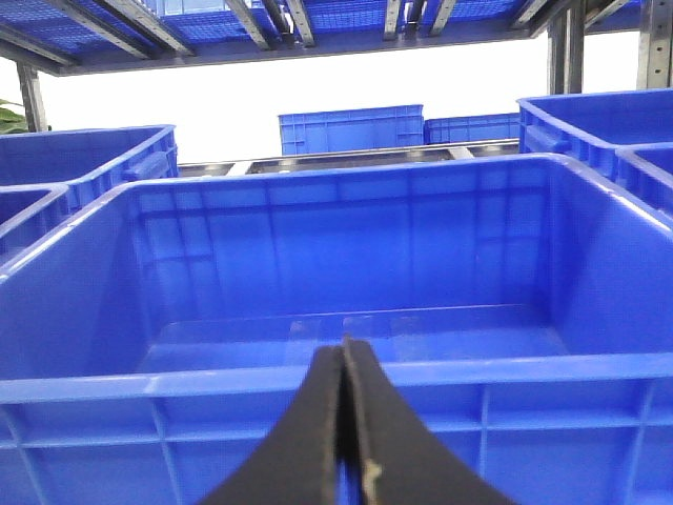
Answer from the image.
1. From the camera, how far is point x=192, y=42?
Point x=192, y=42 sits about 202.7cm away.
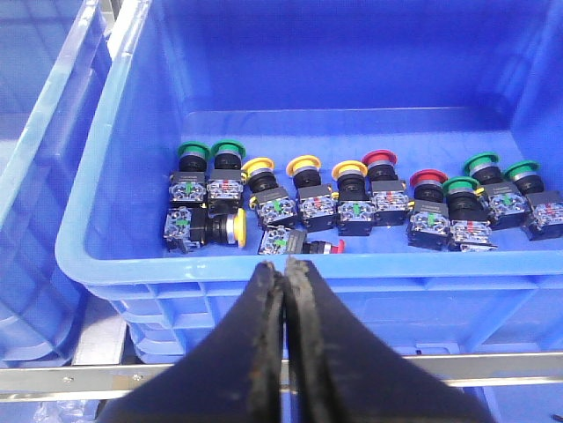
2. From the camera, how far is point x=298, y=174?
Point x=298, y=174 sits about 45.2cm away.
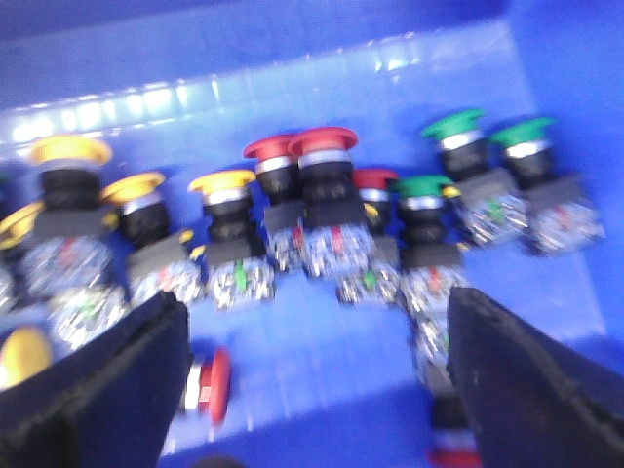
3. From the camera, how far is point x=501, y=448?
Point x=501, y=448 sits about 8.8cm away.
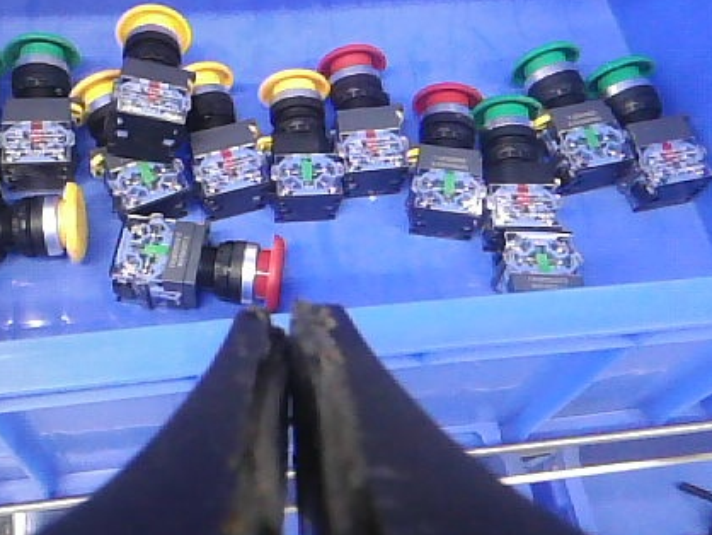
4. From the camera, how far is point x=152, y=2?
Point x=152, y=2 sits about 47.4cm away.
